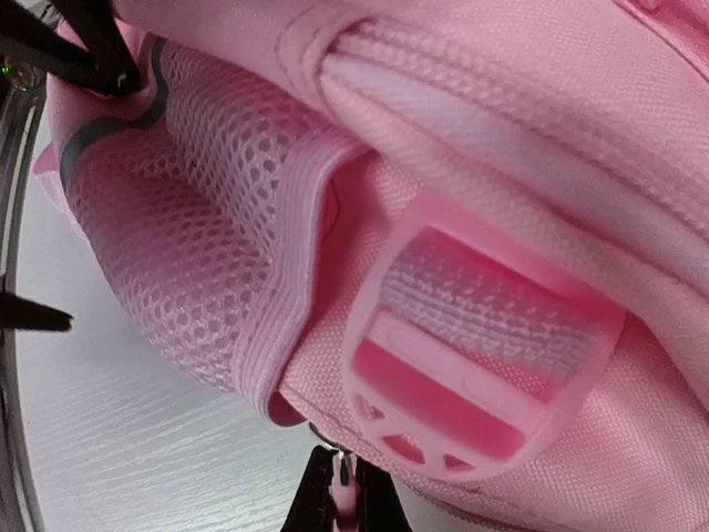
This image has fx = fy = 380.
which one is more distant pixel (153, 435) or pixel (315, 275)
Pixel (153, 435).
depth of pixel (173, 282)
About 6.8 cm.
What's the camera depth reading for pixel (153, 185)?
About 7.8 cm.
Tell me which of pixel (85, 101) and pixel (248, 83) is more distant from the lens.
Pixel (85, 101).
